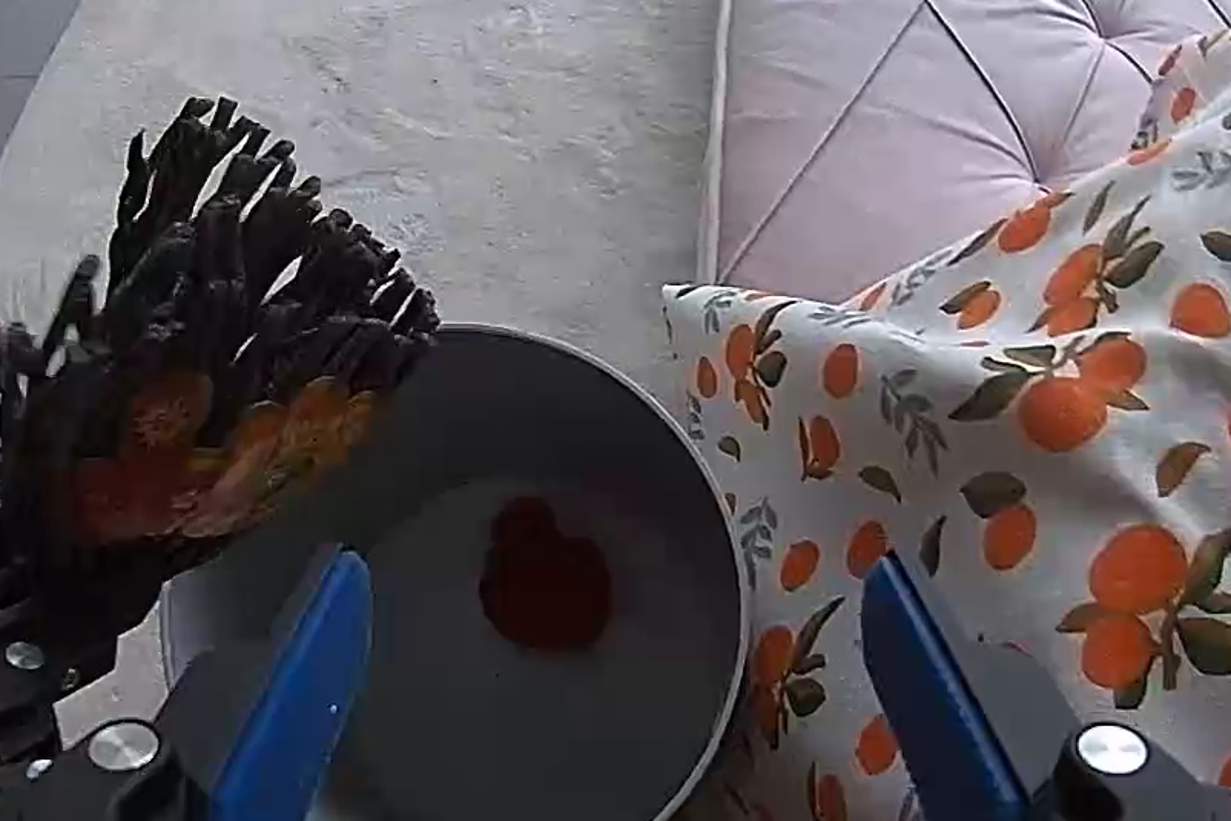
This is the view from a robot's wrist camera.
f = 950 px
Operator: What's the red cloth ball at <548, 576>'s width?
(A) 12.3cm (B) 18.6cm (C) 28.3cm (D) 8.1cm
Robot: (D) 8.1cm
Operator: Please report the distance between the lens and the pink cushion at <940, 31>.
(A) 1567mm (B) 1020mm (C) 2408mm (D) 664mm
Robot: (D) 664mm
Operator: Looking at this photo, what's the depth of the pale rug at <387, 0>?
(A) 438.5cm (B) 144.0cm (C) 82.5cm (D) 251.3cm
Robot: (C) 82.5cm
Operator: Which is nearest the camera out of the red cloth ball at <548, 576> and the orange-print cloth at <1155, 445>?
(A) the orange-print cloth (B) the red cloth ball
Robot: (A) the orange-print cloth
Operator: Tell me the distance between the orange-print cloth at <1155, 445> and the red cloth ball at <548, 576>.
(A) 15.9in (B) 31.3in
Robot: (A) 15.9in
